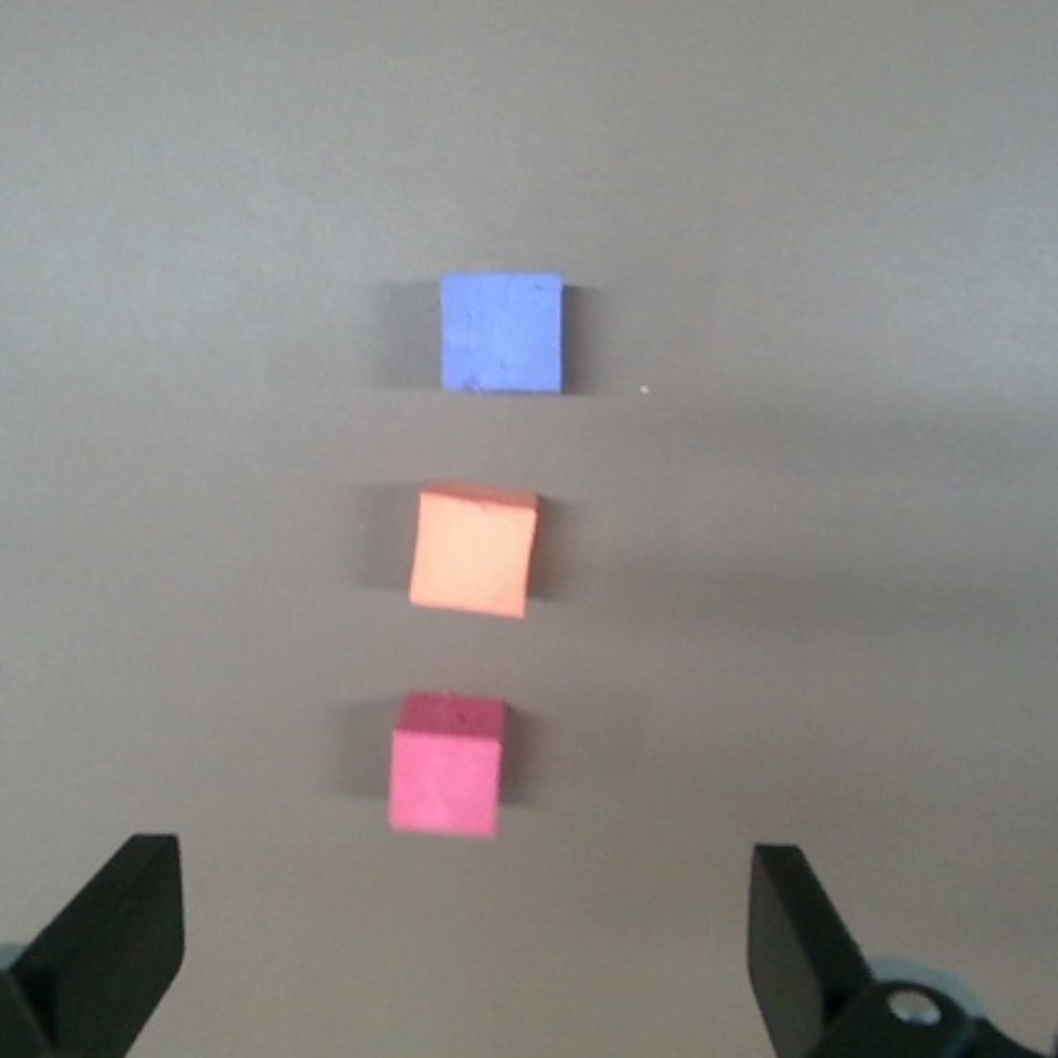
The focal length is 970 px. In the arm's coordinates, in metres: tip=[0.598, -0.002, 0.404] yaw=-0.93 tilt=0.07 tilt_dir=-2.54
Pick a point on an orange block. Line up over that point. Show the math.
Orange block: pixel (479, 529)
Going straight down, the gripper lands at: (510, 543)
Offset right in the image ≈ -0.016 m
Offset up in the image ≈ 0.008 m
Image right, in the arm's axes = (cos(yaw), sin(yaw)) = (cos(-0.93), sin(-0.93)) = (0.598, -0.802)
Image up, in the arm's axes = (-sin(yaw), cos(yaw)) = (0.802, 0.598)
Move = offset right · image right + offset up · image up = -0.016 · (0.598, -0.802) + 0.008 · (0.802, 0.598) = (-0.003, 0.018) m
Goal = tip + move = (0.598, -0.002) + (-0.003, 0.018) = (0.595, 0.016) m
Distance to move = √((-0.003)² + 0.018²) = 0.018 m
Lined up to begin with (within 0.02 m)? 0.018 < 0.02, so yes
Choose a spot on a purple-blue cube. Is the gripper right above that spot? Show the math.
Purple-blue cube: pixel (501, 317)
Going straight down, the gripper lands at: (510, 543)
Offset right in the image ≈ -0.001 m
Offset up in the image ≈ 0.117 m
Image right, in the arm's axes = (cos(yaw), sin(yaw)) = (cos(-0.93), sin(-0.93)) = (0.598, -0.802)
Image up, in the arm's axes = (-sin(yaw), cos(yaw)) = (0.802, 0.598)
Move = offset right · image right + offset up · image up = -0.001 · (0.598, -0.802) + 0.117 · (0.802, 0.598) = (0.093, 0.071) m
Goal = tip + move = (0.598, -0.002) + (0.093, 0.071) = (0.691, 0.069) m
Distance to move = √(0.093² + 0.071²) = 0.117 m
Lined up (within 0.02 m)? 0.117 ≥ 0.02, so no
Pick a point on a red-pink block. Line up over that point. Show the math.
Red-pink block: pixel (446, 735)
Going straight down, the gripper lands at: (510, 543)
Offset right in the image ≈ -0.039 m
Offset up in the image ≈ -0.111 m
Image right, in the arm's axes = (cos(yaw), sin(yaw)) = (cos(-0.93), sin(-0.93)) = (0.598, -0.802)
Image up, in the arm's axes = (-sin(yaw), cos(yaw)) = (0.802, 0.598)
Move = offset right · image right + offset up · image up = -0.039 · (0.598, -0.802) + (-0.111) · (0.802, 0.598) = (-0.112, -0.035) m
Goal = tip + move = (0.598, -0.002) + (-0.112, -0.035) = (0.486, -0.037) m
Distance to move = √((-0.112)² + (-0.035)²) = 0.117 m
Lined up to begin with (within 0.02 m)? 0.117 ≥ 0.02, so no
